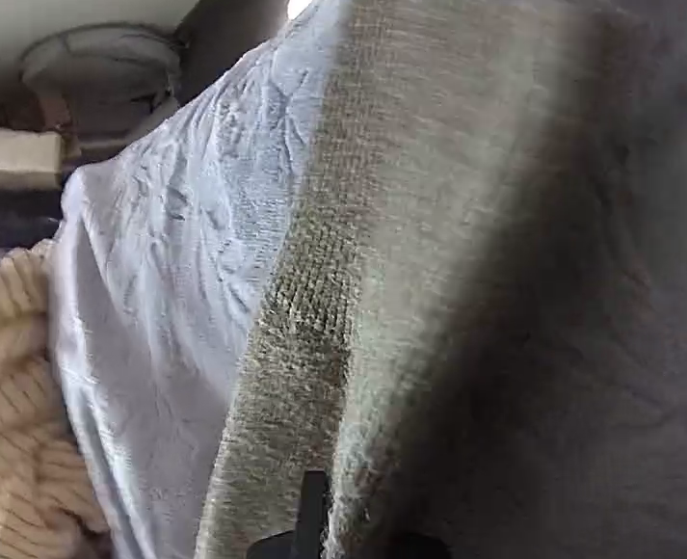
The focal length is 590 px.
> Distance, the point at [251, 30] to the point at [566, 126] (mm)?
1454 millimetres
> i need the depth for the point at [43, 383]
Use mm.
626 millimetres
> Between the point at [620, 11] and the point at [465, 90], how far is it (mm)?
31 millimetres
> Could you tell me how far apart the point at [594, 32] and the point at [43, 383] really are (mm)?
692 millimetres
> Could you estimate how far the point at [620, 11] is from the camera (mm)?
83 millimetres
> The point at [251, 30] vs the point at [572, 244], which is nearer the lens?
The point at [572, 244]
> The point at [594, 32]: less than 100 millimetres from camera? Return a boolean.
True
